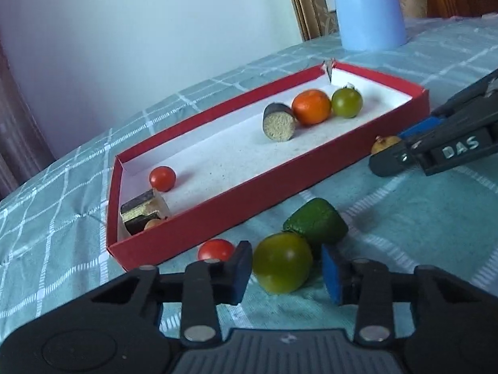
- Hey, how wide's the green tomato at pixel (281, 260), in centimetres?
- 3.0 cm
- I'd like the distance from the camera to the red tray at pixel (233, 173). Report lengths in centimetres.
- 28.3 cm
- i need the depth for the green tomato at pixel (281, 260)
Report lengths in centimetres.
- 14.0 cm
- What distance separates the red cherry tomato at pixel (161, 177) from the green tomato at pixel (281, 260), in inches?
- 7.4 in
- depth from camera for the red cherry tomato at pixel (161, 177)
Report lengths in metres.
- 0.278 m
